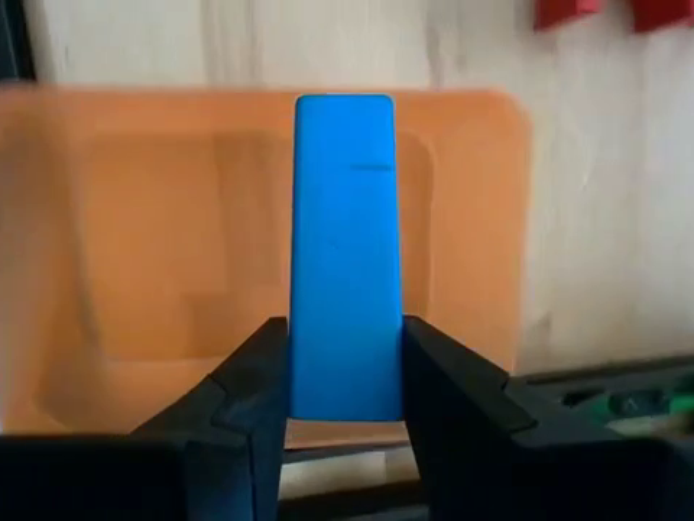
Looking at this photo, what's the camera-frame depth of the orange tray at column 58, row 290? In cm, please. 19.2 cm.
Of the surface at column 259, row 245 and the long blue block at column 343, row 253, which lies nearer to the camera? The long blue block at column 343, row 253.
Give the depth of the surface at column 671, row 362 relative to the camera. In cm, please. 27.6 cm.
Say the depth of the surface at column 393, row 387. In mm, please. 96 mm.
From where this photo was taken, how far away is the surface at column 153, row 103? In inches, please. 7.9 in.
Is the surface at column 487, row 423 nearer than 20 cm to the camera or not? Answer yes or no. Yes.
